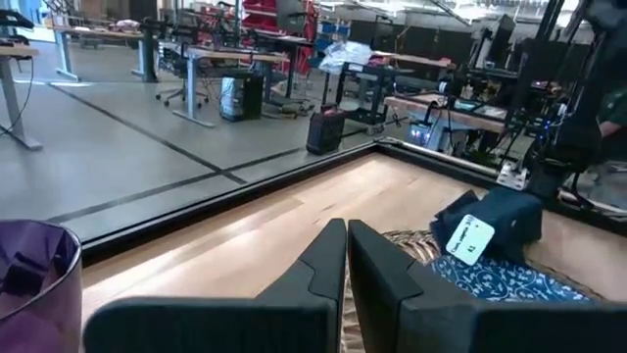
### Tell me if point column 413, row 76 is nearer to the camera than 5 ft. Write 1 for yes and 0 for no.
0

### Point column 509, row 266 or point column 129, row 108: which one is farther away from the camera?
Point column 129, row 108

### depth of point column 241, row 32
12.8 ft

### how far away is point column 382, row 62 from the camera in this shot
11.7 ft

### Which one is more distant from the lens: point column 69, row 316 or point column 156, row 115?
Point column 156, row 115

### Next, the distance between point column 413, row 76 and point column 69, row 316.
11.9 ft

